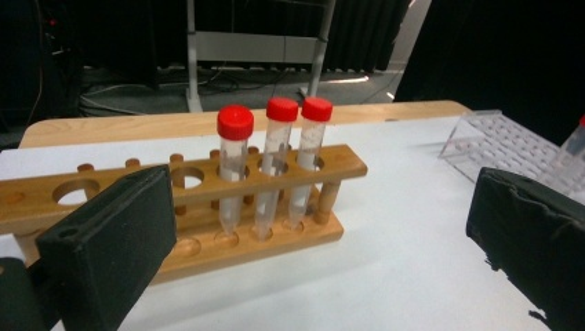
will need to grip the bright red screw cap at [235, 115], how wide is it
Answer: ~2.0 centimetres.
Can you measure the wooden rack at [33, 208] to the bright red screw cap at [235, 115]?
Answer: ~11.5 centimetres.
